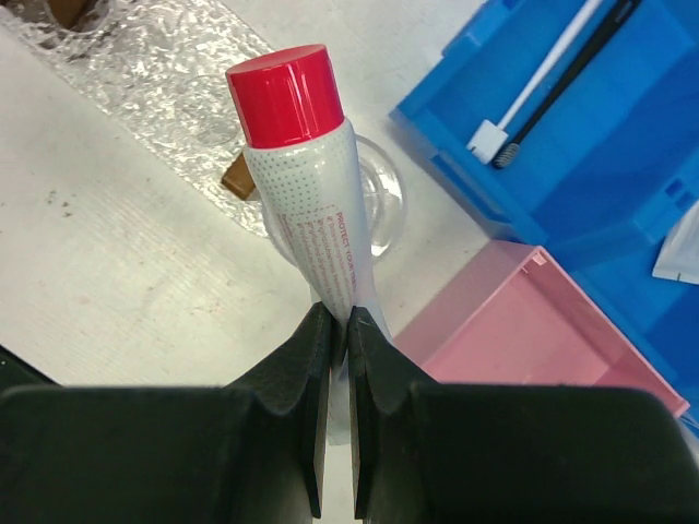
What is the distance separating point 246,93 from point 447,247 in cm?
27.3

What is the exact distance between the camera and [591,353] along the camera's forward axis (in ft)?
1.214

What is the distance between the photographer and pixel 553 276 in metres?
0.302

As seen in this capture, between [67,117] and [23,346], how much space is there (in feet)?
0.591

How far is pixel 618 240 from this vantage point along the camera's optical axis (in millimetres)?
254

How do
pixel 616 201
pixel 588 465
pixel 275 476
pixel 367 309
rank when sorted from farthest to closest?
pixel 616 201 > pixel 367 309 > pixel 275 476 > pixel 588 465

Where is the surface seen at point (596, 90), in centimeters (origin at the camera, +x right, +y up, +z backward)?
(19.9, 13.6, -34.0)

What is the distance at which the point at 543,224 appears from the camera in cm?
31.8

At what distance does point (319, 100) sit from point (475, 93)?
0.267 meters

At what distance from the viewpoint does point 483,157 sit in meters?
0.324

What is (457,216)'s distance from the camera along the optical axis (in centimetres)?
34.8

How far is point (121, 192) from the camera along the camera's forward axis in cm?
32.3

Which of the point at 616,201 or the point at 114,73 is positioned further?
the point at 114,73

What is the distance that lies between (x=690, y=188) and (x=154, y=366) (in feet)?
1.265

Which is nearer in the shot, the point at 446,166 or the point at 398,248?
the point at 446,166

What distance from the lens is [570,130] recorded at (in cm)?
34.2

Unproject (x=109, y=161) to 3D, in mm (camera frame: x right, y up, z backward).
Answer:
(-178, 74, -319)

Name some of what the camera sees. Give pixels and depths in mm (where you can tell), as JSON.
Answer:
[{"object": "black toothbrush", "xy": [573, 68], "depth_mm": 331}, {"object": "white toothbrush", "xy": [535, 82], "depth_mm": 328}, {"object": "clear cup", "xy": [381, 197]}, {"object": "toothpaste", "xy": [311, 229], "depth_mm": 116}, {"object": "red cap", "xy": [282, 92], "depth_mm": 99}]
